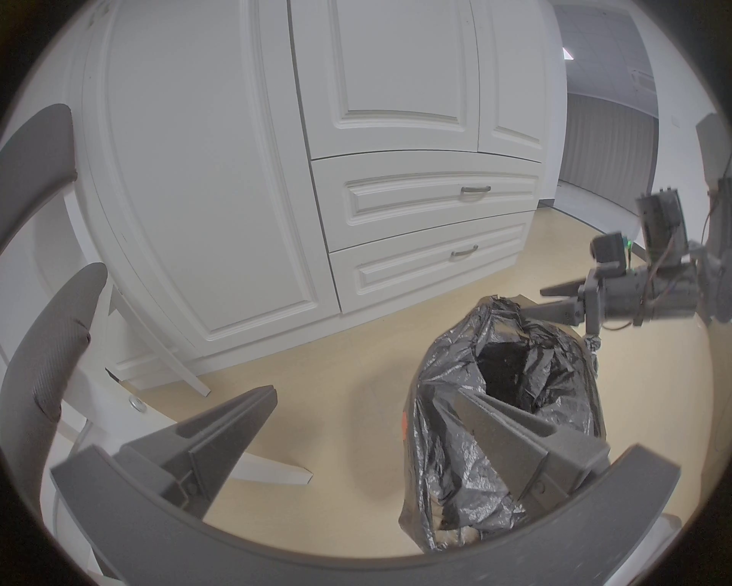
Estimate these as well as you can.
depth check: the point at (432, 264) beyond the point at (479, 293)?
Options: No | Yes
No
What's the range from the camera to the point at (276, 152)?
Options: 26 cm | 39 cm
26 cm
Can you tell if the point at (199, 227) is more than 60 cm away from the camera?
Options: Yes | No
No
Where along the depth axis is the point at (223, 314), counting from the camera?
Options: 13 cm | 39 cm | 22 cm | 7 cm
39 cm
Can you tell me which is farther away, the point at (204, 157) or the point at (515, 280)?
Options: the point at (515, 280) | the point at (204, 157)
the point at (515, 280)
